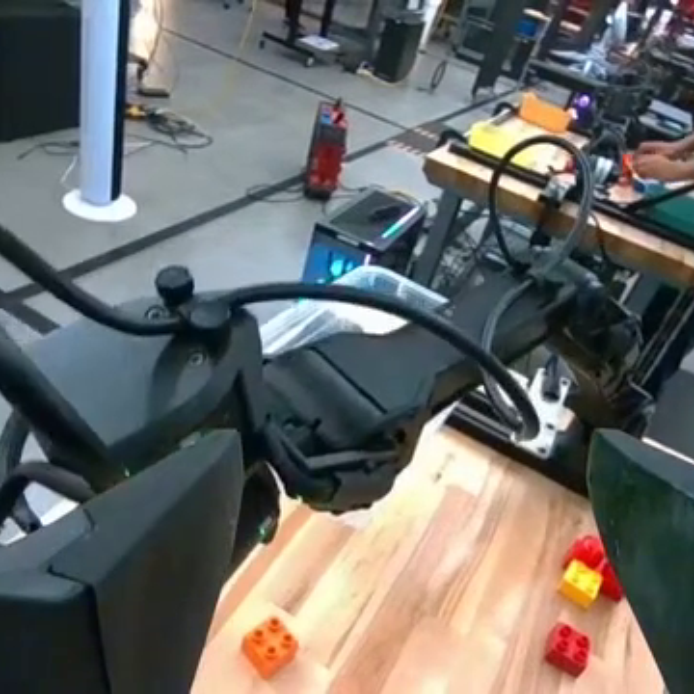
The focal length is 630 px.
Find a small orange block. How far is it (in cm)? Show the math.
Location: (268, 646)
Endpoints: (251, 661), (287, 632)
Apparent size = √((287 - 251)² + (661 - 632)²) = 46 px
Real size ≈ 3.4 cm
Distance from the camera = focal length × real size / apparent size = 630 × 3.4 / 46 = 46.6 cm
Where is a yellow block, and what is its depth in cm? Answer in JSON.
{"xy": [581, 579], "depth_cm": 60.8}
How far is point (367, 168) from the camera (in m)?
3.913
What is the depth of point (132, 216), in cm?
278.4
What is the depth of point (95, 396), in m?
0.195
